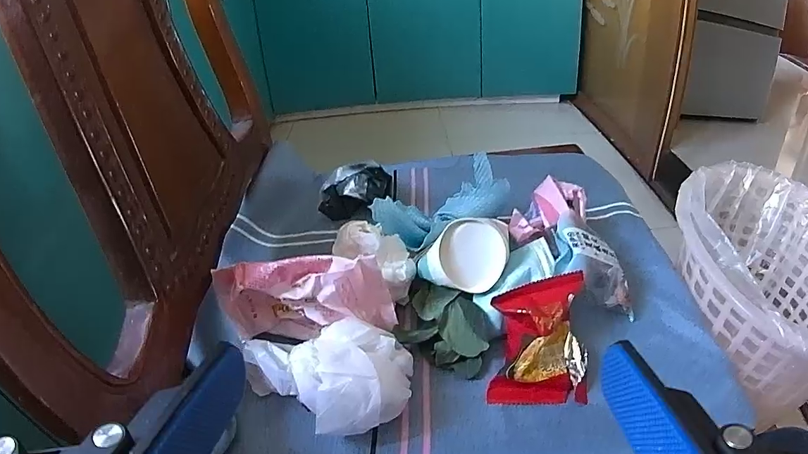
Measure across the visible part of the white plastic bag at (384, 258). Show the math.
Physical size: about 6.5 cm
Endpoints: (341, 226), (411, 279)
Size in the image = sqrt((411 - 341)^2 + (279 - 226)^2) = 88 px
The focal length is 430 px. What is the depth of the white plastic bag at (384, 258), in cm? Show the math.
Distance from the camera = focal length * physical size / size in the image = 430 * 6.5 / 88 = 31.8 cm
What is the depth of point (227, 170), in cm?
36.6
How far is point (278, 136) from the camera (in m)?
1.58
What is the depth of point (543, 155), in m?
0.51
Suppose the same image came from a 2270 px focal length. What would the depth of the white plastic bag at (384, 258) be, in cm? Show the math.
Distance from the camera = focal length * physical size / size in the image = 2270 * 6.5 / 88 = 167.7 cm
